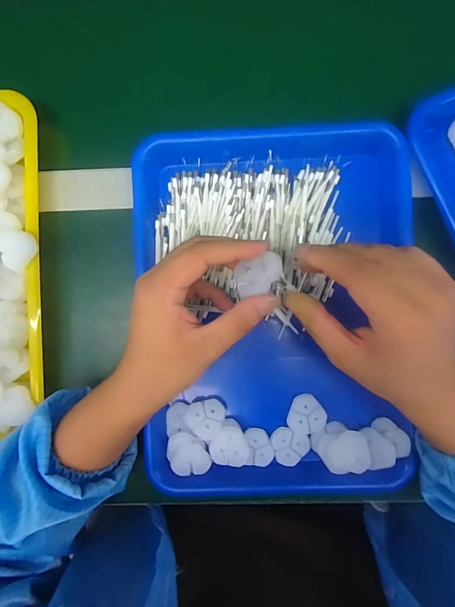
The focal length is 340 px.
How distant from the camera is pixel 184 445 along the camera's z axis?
12.29 inches

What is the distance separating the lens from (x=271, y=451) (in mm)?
323

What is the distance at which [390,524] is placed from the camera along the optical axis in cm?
34.5

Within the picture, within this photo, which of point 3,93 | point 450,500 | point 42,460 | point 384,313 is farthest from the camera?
point 3,93

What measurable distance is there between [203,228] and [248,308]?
0.386ft

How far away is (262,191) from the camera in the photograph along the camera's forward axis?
31.2 cm

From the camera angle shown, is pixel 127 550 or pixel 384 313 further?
pixel 127 550

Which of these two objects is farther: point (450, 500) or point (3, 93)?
point (3, 93)

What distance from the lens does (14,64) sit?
0.987m

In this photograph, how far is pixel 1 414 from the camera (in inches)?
12.18

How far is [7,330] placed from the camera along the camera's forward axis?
311 mm

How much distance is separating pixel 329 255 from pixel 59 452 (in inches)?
9.67

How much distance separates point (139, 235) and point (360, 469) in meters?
0.292

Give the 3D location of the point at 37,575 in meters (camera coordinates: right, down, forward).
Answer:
(-0.147, 0.210, 0.260)

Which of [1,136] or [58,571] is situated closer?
[58,571]

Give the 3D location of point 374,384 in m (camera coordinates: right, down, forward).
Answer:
(0.110, 0.061, 0.253)

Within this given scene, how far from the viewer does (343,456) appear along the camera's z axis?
0.306 m

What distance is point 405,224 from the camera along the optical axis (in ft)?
0.993

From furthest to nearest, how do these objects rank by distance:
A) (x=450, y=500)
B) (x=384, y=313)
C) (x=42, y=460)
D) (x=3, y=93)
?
(x=3, y=93) > (x=450, y=500) > (x=42, y=460) > (x=384, y=313)

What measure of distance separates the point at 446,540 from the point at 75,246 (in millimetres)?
447

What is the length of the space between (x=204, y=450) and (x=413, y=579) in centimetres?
19.9

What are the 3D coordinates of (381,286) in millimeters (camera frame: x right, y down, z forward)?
(94, -10, 205)

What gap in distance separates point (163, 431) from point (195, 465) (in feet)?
0.144
